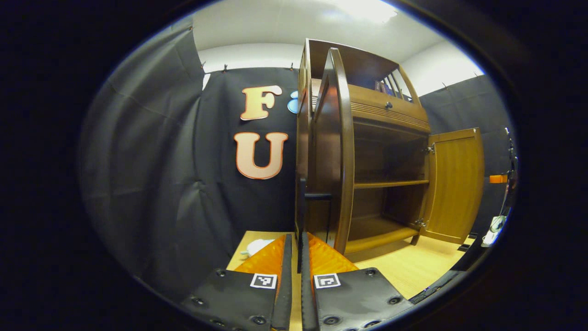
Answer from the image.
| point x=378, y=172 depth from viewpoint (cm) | 80.8 |
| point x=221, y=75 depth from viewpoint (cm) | 87.5 |
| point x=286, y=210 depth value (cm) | 91.3 |
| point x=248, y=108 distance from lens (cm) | 87.6 |
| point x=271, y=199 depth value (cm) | 90.6 |
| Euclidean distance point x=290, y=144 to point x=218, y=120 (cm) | 54.6 |
